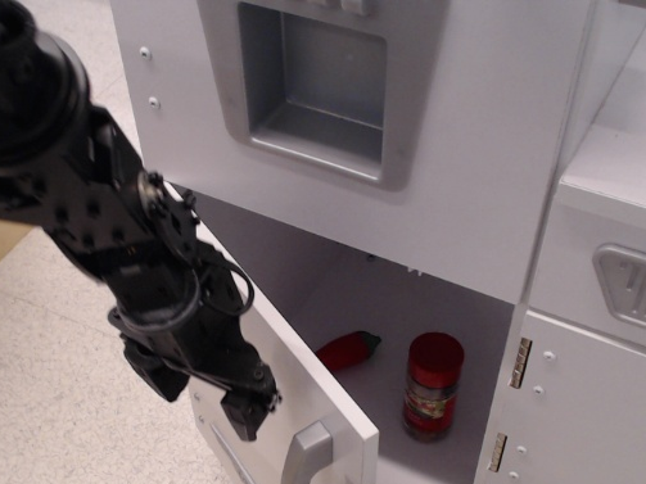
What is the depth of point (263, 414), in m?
0.44
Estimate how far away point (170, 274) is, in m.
0.34
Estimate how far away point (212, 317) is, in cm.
38.7
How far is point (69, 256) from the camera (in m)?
0.32
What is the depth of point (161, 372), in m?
0.44
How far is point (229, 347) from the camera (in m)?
0.39
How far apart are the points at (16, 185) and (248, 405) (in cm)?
17.6
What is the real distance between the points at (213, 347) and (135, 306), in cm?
5.7
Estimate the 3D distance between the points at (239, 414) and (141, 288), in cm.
9.2
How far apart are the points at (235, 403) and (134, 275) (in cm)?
9.4
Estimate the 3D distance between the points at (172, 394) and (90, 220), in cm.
18.6
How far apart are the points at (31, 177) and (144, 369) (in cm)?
18.2
